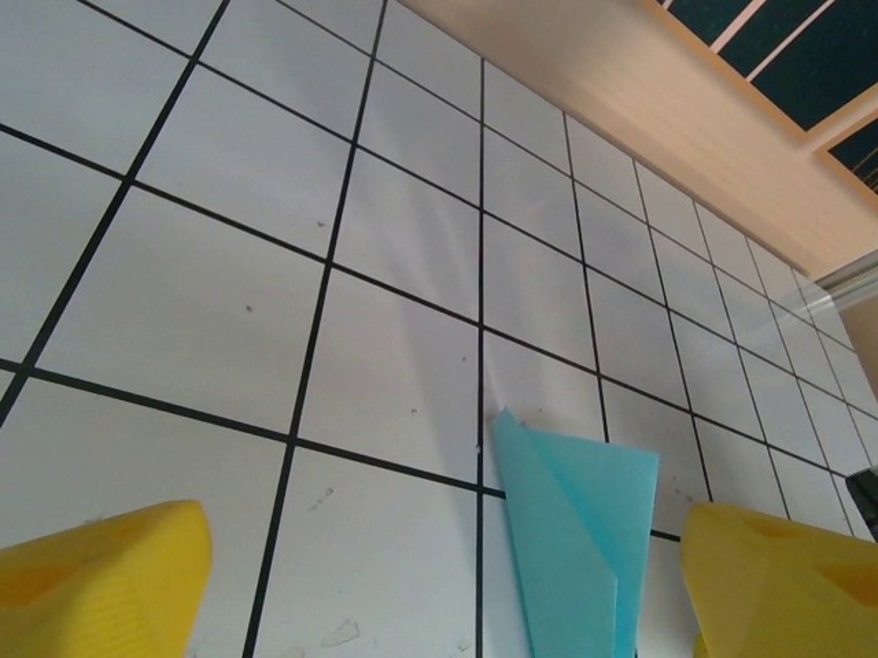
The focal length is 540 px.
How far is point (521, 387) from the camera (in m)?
0.325
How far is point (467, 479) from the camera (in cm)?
27.3
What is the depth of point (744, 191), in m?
0.652
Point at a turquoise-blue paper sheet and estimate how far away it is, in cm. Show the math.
Pixel: (580, 494)
Edge pixels: (512, 533), (648, 533)
Apparent size = 648 - 512 = 136 px
True size ≈ 6.4 cm
Depth = focal length · true size / apparent size = 540 · 6.4 / 136 = 25.4 cm
